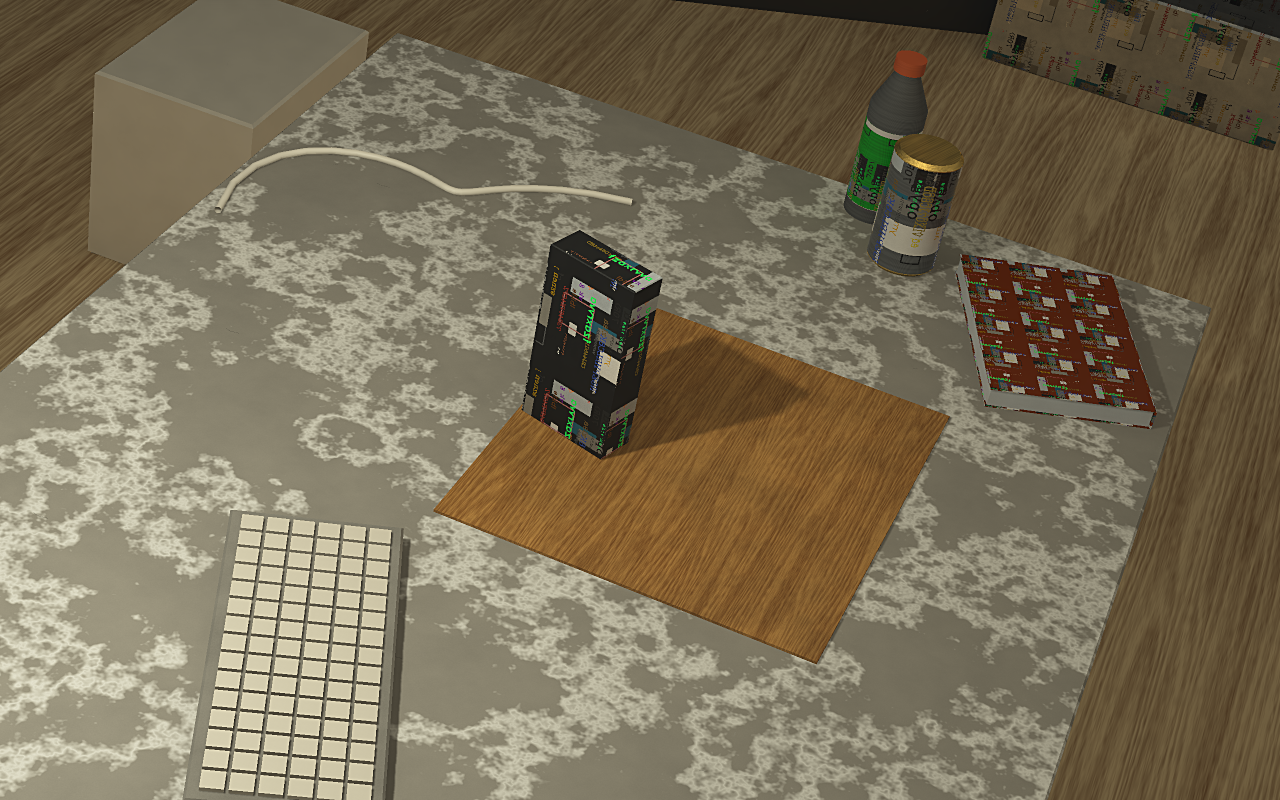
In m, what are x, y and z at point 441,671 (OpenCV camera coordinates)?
(-0.141, 0.193, 1.658)

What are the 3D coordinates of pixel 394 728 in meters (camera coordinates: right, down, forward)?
(-0.169, 0.226, 1.604)

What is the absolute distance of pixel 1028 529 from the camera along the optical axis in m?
1.916

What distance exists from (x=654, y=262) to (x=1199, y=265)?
6.358 feet

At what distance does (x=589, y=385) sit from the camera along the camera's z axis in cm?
186.3

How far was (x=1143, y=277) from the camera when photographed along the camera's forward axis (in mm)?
3795

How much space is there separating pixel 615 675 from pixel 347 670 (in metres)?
0.198

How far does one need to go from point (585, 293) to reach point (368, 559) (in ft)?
0.910

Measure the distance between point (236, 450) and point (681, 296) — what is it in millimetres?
476

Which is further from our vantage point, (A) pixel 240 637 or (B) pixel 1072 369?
(B) pixel 1072 369

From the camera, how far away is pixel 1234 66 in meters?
4.190

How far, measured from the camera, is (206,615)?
65.49 inches

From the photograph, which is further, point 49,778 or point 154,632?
point 154,632

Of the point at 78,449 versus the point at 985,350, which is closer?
the point at 78,449

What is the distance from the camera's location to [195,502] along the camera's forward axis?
176.2 cm

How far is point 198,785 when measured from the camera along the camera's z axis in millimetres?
1511

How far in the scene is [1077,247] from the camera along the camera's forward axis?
3838 mm
